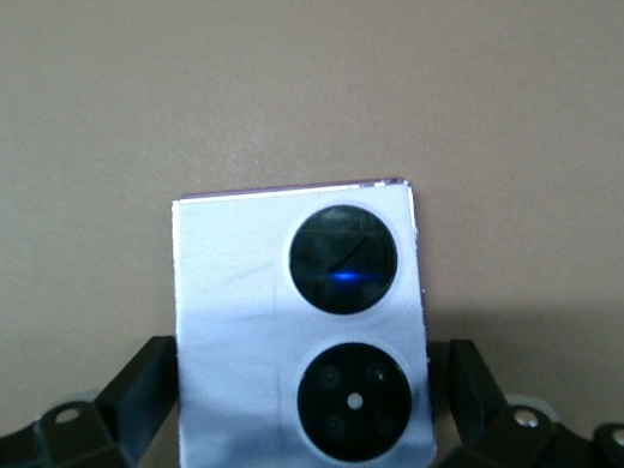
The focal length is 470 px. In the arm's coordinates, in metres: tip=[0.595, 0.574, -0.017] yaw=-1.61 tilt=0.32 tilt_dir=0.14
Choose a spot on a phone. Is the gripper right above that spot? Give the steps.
Phone: at (303, 336)
Spot straight below the gripper: (316, 350)
Error right in the picture ≈ -0.001 m
Error up in the picture ≈ 0.008 m
Picture right, in the arm's axes = (cos(yaw), sin(yaw)) = (cos(-1.61), sin(-1.61)) = (-0.039, -0.999)
Picture up, in the arm's axes = (-sin(yaw), cos(yaw)) = (0.999, -0.039)
Move = error right × picture right + error up × picture up = -0.001 × (-0.039, -0.999) + 0.008 × (0.999, -0.039) = (0.008, 0.001) m
Goal = tip + move = (0.595, 0.574) + (0.008, 0.001) = (0.603, 0.575) m
Distance to move = √(0.008² + 0.001²) = 0.008 m
Lined up (within 0.02 m)? 0.008 < 0.02, so yes
